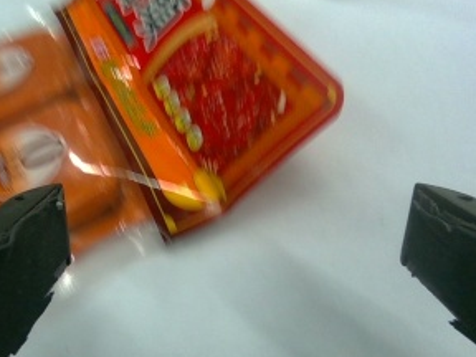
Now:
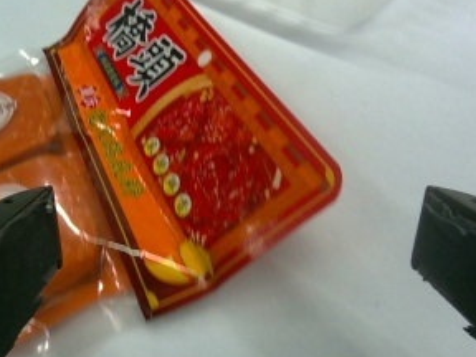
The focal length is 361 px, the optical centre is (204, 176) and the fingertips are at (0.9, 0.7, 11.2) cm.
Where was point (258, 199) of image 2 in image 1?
[265, 124]
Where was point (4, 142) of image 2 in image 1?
[24, 94]
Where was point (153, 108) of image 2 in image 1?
[162, 54]
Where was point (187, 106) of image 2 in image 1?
[194, 49]
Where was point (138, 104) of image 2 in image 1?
[148, 54]
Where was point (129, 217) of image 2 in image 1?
[146, 154]
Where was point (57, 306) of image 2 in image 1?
[82, 235]
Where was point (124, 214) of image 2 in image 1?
[142, 151]
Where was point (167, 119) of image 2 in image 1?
[176, 64]
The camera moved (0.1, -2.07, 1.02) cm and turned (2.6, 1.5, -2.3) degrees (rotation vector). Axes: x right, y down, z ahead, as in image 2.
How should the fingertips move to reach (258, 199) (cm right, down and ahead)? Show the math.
Match in image 1: (265, 124)
Lens distortion: small
Corrected for the turn = (265, 124) rotated by (-2.6, -1.5, 2.3) degrees = (257, 143)
Parallax in y = 143 - 199 = -56 px
Pixels from centre = 143 - 176 = -33 px
Depth = (focal length * move down - pixels from centre * move ahead) / parallax = (361 * (-2.07) - (-33) * 1.02) / (-56) = (-747.27 - (-33.66)) / (-56) = -713.61 / (-56) = 12.7 cm
Right of the camera = (x - centre x) * depth / focal length = (258 - 204) * 12.7 / 361 = 1.9 cm
Down from the camera = (y - centre y) * depth / focal length = (199 - 176) * 12.7 / 361 = 0.8 cm
Offset = (right, down, depth) - fingertips = (1.9, 0.8, 12.7) - (0.9, 0.7, 11.2) = (1.0, 0.1, 1.5) cm
Is that point where the fingertips would close? maybe
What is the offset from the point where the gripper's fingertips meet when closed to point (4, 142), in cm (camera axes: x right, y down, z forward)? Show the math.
Match in image 1: (24, 94)
Lens distortion: small
Corrected for the turn = (24, 94) rotated by (-2.6, -1.5, 2.3) degrees = (17, 103)
Parallax in y = 103 - 142 = -39 px
Pixels from centre = 103 - 176 = -73 px
Depth = (focal length * move down - pixels from centre * move ahead) / parallax = (361 * (-2.07) - (-73) * 1.02) / (-39) = (-747.27 - (-74.46)) / (-39) = -672.81 / (-39) = 17.3 cm
Right of the camera = (x - centre x) * depth / focal length = (4 - 204) * 17.3 / 361 = -9.6 cm
Down from the camera = (y - centre y) * depth / focal length = (142 - 176) * 17.3 / 361 = -1.6 cm
Offset = (right, down, depth) - fingertips = (-9.6, -1.6, 17.3) - (0.9, 0.7, 11.2) = (-10.5, -2.3, 6.1) cm
Is that point where the fingertips would close? no
